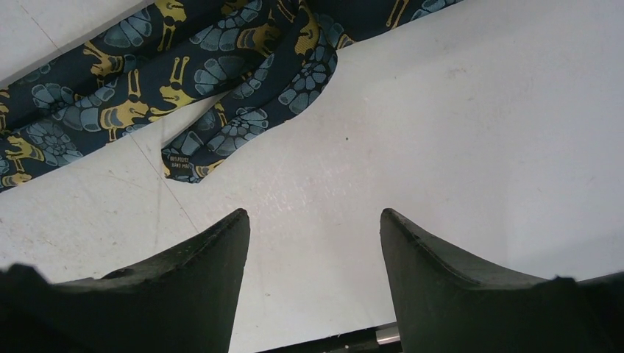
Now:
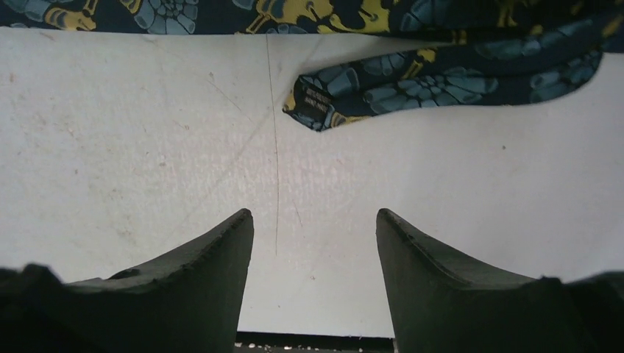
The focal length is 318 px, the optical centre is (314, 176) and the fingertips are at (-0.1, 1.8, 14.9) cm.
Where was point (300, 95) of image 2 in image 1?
[168, 163]
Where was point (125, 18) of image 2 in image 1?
[42, 165]
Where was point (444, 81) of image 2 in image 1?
[242, 119]
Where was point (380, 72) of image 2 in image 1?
[208, 127]
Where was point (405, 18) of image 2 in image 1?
[198, 87]
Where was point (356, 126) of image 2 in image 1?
[223, 168]
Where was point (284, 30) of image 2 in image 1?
[131, 129]
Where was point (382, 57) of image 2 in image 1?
[203, 117]
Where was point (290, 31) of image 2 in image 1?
[135, 128]
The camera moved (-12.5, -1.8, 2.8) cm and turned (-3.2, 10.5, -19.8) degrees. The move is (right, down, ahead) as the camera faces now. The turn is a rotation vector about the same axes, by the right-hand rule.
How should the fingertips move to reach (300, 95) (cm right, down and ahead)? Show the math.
Same point in image 1: (168, 163)
Lens distortion: small
With the camera's turn undone = (168, 163) rotated by (3.2, -10.5, 19.8) degrees = (108, 78)
Parallax in x = 108 - 300 = -192 px
Pixels from centre = 108 - 314 = -206 px
Depth = (focal length * move right - pixels from centre * move ahead) / parallax = (318 * (-12.5) - (-206) * 2.8) / (-192) = (-3975 - (-576.8)) / (-192) = -3398.2 / (-192) = 17.7 cm
Right of the camera = (x - centre x) * depth / focal length = (300 - 314) * 17.7 / 318 = -0.8 cm
Down from the camera = (y - centre y) * depth / focal length = (95 - 176) * 17.7 / 318 = -4.5 cm
Offset = (right, down, depth) - fingertips = (-0.8, -4.5, 17.7) - (-0.1, 1.8, 14.9) = (-0.7, -6.3, 2.8) cm
Between the fingers? no
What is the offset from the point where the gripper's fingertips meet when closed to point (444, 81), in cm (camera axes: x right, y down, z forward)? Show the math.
Same point in image 1: (242, 119)
Lens distortion: small
With the camera's turn undone = (242, 119) rotated by (3.2, -10.5, 19.8) degrees = (206, 64)
Parallax in x = 206 - 444 = -238 px
Pixels from centre = 206 - 314 = -108 px
Depth = (focal length * move right - pixels from centre * move ahead) / parallax = (318 * (-12.5) - (-108) * 2.8) / (-238) = (-3975 - (-302.4)) / (-238) = -3672.6 / (-238) = 15.4 cm
Right of the camera = (x - centre x) * depth / focal length = (444 - 314) * 15.4 / 318 = 6.3 cm
Down from the camera = (y - centre y) * depth / focal length = (81 - 176) * 15.4 / 318 = -4.6 cm
Offset = (right, down, depth) - fingertips = (6.3, -4.6, 15.4) - (-0.1, 1.8, 14.9) = (6.4, -6.4, 0.5) cm
Between the fingers? no
